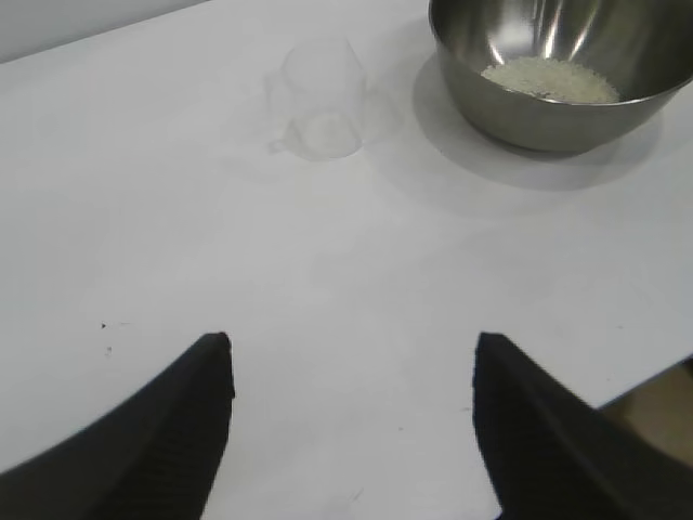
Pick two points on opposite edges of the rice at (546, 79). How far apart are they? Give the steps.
Actual span ≈ 11.7 cm
Edges: (487, 66), (618, 95)
Apparent span = √((618 − 487)² + (95 − 66)²) = 134 px
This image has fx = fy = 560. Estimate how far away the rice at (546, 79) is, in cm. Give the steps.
Distance from the camera = focal length × actual span / apparent span = 560 × 11.7 / 134 = 48.9 cm
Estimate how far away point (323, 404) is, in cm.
34.7
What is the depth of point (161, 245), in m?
0.423
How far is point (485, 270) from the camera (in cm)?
40.0
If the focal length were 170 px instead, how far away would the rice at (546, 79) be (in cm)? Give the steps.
Distance from the camera = focal length × actual span / apparent span = 170 × 11.7 / 134 = 14.8 cm
